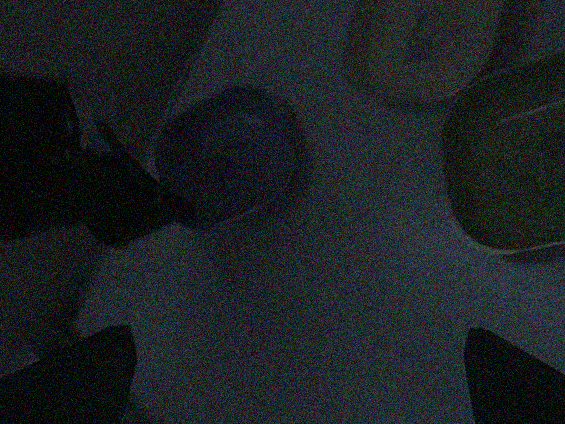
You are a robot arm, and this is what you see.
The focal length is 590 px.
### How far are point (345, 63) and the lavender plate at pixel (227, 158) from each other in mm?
Around 176 mm

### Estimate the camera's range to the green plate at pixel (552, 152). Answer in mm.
Around 447 mm

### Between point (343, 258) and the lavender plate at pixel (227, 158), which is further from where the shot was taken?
The lavender plate at pixel (227, 158)

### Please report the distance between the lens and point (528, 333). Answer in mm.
Around 427 mm

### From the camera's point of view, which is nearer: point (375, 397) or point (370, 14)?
Point (375, 397)

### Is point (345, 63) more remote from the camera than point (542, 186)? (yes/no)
Yes

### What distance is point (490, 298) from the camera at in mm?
Around 452 mm

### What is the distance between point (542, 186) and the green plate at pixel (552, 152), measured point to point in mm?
Around 28 mm

